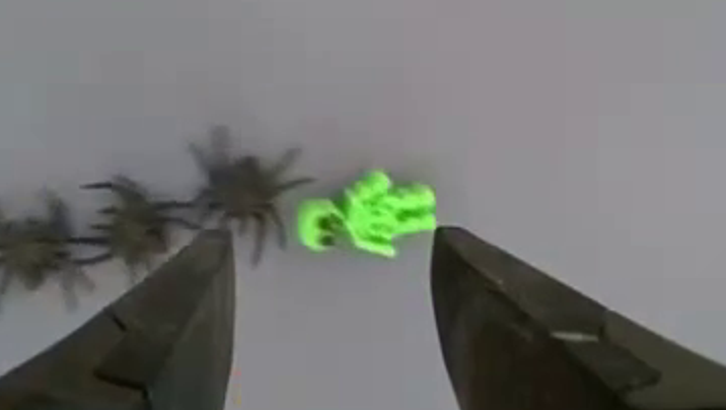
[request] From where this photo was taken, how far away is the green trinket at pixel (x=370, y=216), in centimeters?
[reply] 16.7
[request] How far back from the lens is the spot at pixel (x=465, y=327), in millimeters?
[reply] 98
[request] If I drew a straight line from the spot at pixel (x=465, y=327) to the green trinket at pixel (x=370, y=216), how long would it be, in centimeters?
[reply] 7.2
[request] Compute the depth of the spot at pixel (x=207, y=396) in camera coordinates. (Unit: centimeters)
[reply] 8.2
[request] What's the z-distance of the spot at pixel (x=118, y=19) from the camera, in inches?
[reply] 5.7
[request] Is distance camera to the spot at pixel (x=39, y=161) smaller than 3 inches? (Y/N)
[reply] N.
